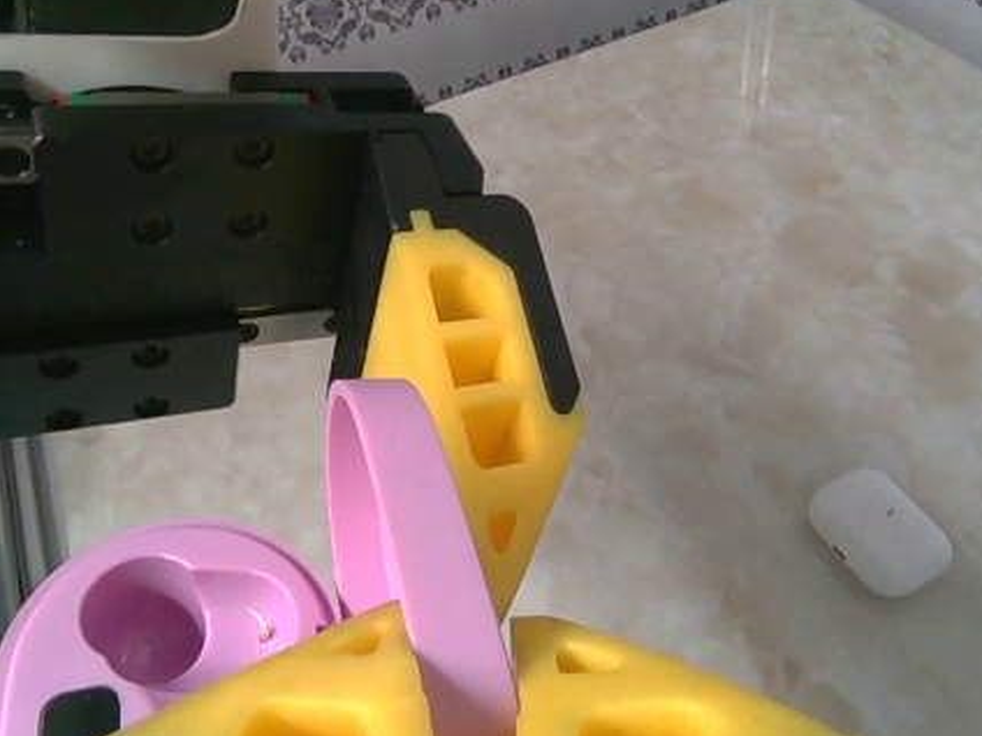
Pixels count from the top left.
[request] How far into the scene is the closed white earbud case @ column 878, row 531, counting from the camera?
Options: 9.9 centimetres | 40.9 centimetres | 20.2 centimetres
[reply] 40.9 centimetres
[request] Which way, and how far, should the hand shift sideways to be centered on the closed white earbud case @ column 878, row 531?
Options: left: 18.1 centimetres | right: 18.1 centimetres
[reply] right: 18.1 centimetres
